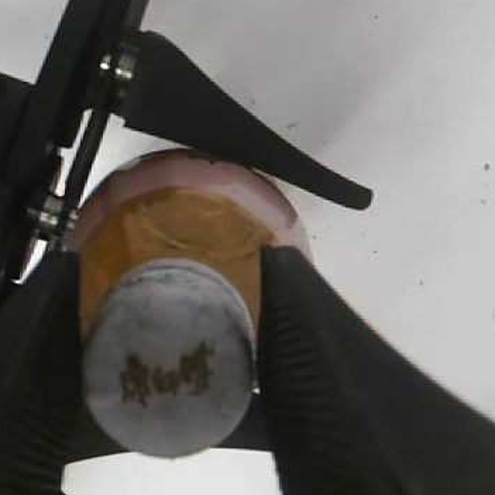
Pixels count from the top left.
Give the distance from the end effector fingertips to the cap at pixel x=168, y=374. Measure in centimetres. roughly 1.5 cm
